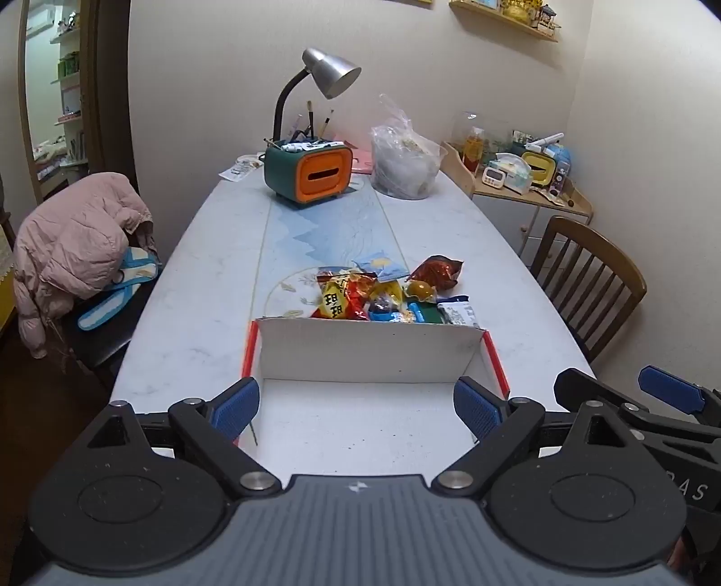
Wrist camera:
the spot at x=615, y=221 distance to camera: 1004 mm
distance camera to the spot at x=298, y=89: 1044 mm
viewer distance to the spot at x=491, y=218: 1095 mm
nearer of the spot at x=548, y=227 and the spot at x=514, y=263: the spot at x=514, y=263
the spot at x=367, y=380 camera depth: 444 mm
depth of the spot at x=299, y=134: 803 mm
